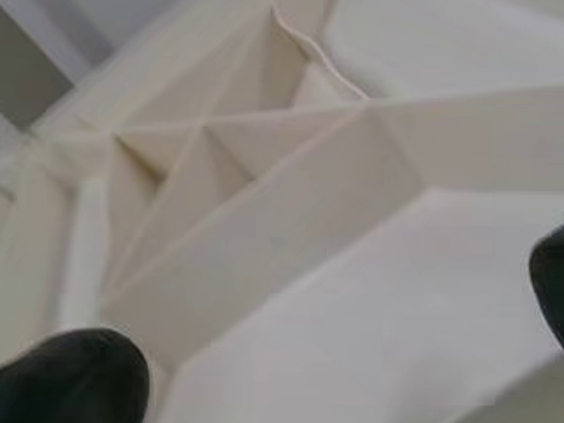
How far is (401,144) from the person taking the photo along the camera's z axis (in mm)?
196

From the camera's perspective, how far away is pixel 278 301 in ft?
0.68

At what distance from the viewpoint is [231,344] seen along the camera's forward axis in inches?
8.04

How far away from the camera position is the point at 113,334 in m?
0.09

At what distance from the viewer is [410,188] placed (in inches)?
7.90

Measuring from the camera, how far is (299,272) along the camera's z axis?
206mm

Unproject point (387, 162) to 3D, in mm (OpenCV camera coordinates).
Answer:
(29, -13, 198)

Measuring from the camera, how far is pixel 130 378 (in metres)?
0.09

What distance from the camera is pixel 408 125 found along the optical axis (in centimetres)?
19.1

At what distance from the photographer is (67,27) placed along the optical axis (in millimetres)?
623
